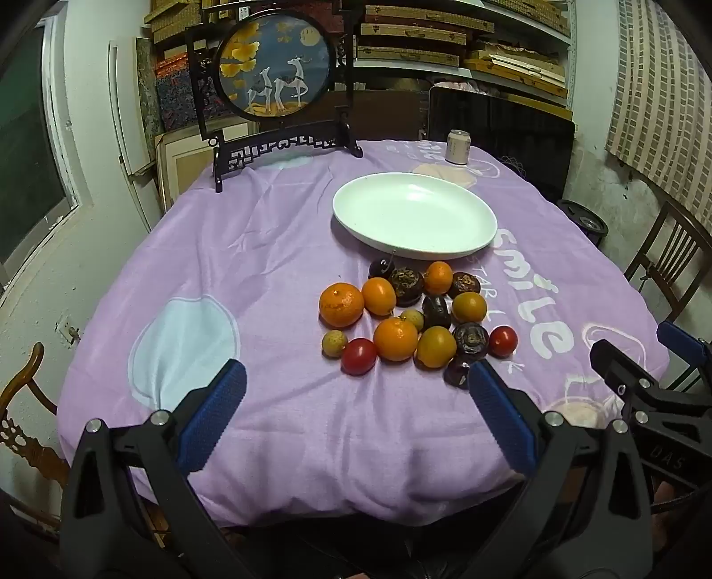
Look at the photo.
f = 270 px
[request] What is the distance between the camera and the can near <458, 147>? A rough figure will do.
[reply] ~63 centimetres
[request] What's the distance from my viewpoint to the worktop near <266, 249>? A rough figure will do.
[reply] ~37 centimetres
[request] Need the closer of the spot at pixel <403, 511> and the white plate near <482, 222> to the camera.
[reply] the spot at pixel <403, 511>
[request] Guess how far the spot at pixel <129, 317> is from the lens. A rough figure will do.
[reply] ~27 centimetres
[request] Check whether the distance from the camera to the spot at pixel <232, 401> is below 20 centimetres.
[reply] yes
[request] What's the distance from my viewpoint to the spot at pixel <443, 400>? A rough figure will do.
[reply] ~21 centimetres
